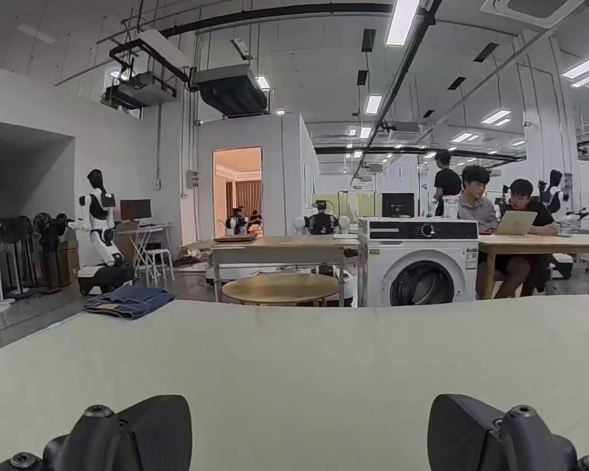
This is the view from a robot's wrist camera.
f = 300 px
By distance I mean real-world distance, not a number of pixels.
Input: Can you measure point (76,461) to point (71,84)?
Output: about 660.6 cm
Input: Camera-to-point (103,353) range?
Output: about 57.6 cm
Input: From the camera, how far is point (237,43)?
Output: about 598.3 cm
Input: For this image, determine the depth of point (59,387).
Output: about 41.2 cm
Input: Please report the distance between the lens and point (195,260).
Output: about 561.2 cm
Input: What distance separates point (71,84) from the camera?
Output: about 424.9 cm
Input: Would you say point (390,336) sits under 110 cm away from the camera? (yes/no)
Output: yes
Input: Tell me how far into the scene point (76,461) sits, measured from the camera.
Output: about 5.6 cm
